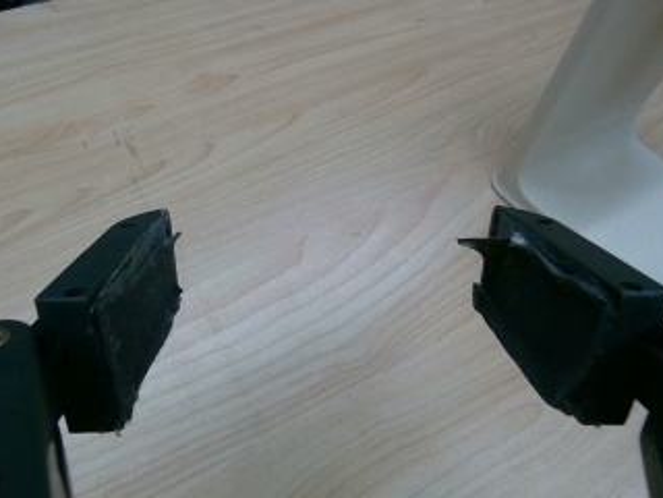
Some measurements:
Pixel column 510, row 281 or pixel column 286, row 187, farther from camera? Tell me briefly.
Farther: pixel column 286, row 187
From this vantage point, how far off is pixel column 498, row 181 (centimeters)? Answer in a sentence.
The depth is 28.7 cm.
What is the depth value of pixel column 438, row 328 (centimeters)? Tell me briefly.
Roughly 23.0 cm from the viewpoint.
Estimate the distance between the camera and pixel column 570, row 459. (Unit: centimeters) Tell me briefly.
Around 19.9 cm.
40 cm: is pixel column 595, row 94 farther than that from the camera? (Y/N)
N
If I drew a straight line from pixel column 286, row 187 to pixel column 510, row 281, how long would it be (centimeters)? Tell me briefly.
Close to 19.4 cm.
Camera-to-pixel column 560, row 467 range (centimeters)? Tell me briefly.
About 19.7 cm.
